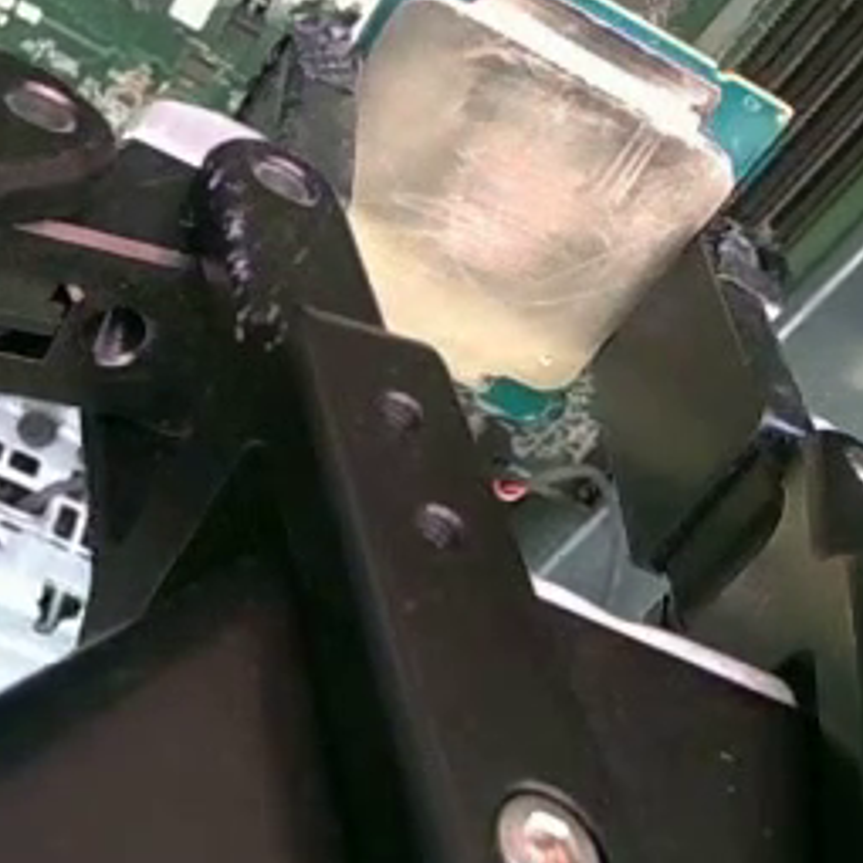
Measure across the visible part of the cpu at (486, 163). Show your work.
Physical size: about 4.0 cm
Edge pixels: (356, 84), (660, 268)
Apparent size = sqrt((660 - 356)^2 + (268 - 84)^2) = 355 px
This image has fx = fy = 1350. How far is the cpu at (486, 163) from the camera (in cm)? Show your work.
Depth = focal length * physical size / apparent size = 1350 * 4.0 / 355 = 15.2 cm
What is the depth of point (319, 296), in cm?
10.1
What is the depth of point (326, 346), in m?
0.090
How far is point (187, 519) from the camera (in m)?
0.096
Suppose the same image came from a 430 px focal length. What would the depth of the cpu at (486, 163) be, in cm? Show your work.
Depth = focal length * physical size / apparent size = 430 * 4.0 / 355 = 4.8 cm
